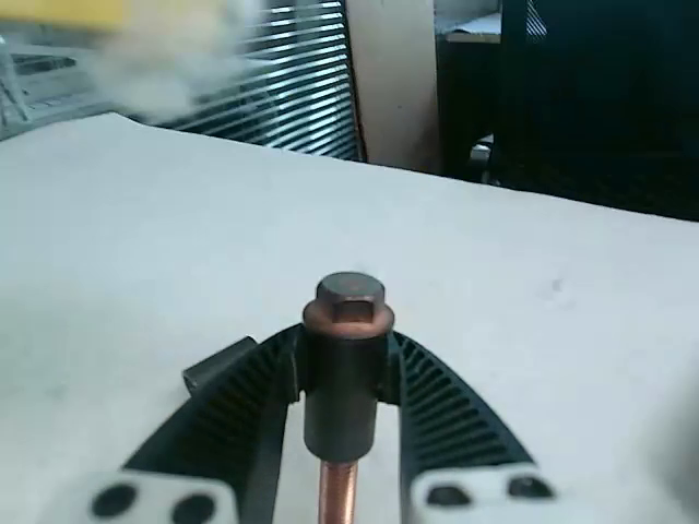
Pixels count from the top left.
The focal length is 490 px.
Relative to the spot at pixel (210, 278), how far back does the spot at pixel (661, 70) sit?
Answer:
0.26 m
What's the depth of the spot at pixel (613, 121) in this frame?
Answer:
0.66 m
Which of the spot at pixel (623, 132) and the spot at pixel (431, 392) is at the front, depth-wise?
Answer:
The spot at pixel (431, 392)
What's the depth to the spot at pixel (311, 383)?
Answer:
0.12 m
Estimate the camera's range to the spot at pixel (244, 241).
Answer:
0.39 m
